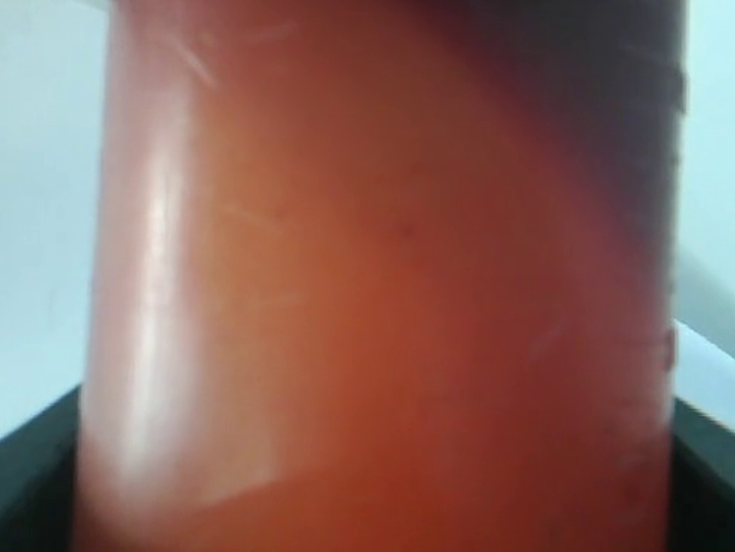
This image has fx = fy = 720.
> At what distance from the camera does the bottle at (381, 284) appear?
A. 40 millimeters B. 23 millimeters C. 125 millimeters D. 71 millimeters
D
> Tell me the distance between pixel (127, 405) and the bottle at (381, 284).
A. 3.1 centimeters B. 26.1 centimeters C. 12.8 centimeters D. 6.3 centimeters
A
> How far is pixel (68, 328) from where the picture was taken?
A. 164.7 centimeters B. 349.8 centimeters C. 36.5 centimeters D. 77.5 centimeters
C
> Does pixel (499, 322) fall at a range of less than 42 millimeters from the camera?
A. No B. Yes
A
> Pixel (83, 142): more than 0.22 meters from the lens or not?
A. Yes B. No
A
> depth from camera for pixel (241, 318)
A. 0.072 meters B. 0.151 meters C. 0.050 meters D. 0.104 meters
A
